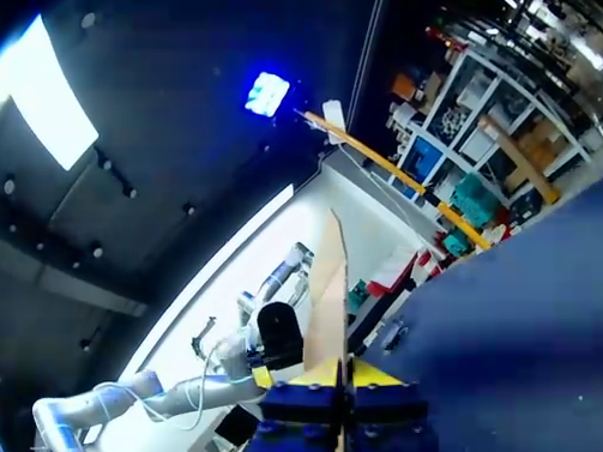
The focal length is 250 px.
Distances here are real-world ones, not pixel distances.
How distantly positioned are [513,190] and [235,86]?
316.5cm

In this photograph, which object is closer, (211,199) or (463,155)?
(463,155)

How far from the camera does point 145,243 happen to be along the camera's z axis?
9.434ft

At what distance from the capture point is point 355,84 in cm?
307.7

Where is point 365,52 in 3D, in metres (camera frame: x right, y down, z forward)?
(0.685, -2.268, 2.588)

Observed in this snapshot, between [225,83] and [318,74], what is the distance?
45.39 inches

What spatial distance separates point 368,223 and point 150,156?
3.011 m

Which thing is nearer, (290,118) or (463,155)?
(290,118)

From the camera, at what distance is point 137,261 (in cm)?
289.9

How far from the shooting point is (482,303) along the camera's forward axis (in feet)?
0.922

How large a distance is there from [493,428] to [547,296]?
0.146m

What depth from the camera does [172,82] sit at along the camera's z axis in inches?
72.09

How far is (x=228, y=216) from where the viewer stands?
3.699 metres

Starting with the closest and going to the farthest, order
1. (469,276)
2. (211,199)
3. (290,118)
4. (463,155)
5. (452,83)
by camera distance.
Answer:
(469,276) → (290,118) → (452,83) → (463,155) → (211,199)

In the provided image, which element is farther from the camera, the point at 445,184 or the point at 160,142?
the point at 445,184

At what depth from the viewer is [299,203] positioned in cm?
380.3

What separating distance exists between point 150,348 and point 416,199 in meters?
4.342

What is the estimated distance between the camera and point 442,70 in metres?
1.707

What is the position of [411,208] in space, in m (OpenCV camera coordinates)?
(1.598, -0.296, 3.430)

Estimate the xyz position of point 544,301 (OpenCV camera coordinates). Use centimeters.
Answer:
(24.1, 6.6, 15.3)

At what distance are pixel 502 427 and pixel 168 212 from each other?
135.11 inches

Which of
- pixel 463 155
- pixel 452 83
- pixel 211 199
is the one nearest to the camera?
pixel 452 83

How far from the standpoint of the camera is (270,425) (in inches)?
2.47
